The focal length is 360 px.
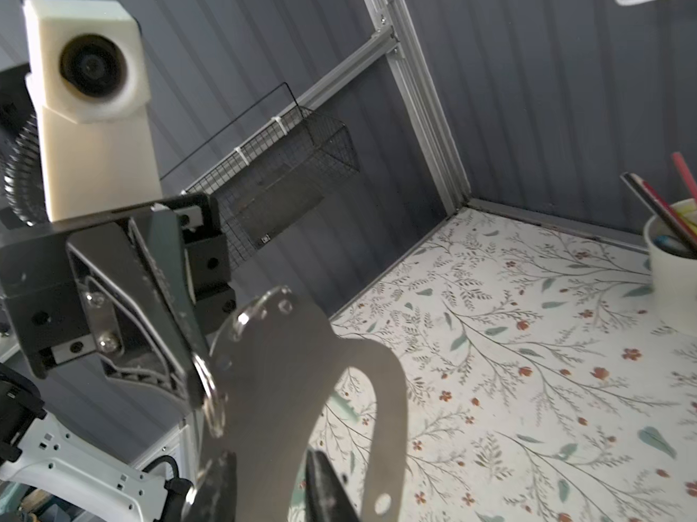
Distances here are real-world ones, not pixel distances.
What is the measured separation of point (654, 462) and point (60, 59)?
1.843ft

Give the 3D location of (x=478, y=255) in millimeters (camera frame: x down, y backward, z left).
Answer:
(-8, -737, -231)

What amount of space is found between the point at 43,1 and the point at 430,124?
78.1 centimetres

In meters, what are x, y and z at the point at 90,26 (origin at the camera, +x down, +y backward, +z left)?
(-0.074, -0.104, 0.086)

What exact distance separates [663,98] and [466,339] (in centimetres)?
35.7

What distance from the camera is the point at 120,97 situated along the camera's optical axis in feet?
0.395

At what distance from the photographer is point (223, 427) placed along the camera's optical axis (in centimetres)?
10.1

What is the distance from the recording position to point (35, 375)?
13.3 cm

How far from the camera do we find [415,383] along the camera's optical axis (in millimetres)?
592

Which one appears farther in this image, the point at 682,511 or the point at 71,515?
the point at 71,515

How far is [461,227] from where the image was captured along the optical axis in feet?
2.677

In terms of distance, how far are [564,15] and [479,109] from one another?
0.664 feet

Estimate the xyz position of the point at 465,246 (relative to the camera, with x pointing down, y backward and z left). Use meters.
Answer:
(-0.026, -0.773, -0.218)

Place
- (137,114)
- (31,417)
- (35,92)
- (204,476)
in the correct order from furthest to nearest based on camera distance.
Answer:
(31,417), (137,114), (35,92), (204,476)

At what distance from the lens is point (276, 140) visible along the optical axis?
0.652 m

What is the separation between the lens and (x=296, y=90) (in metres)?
0.660

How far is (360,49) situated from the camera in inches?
27.13

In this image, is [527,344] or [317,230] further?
[317,230]

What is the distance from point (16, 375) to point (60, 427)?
0.079 meters

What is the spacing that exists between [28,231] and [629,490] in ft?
1.770

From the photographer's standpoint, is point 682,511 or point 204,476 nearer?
point 204,476

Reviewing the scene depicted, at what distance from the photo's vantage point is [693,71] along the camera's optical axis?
0.471m

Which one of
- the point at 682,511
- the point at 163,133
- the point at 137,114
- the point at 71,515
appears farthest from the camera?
the point at 71,515
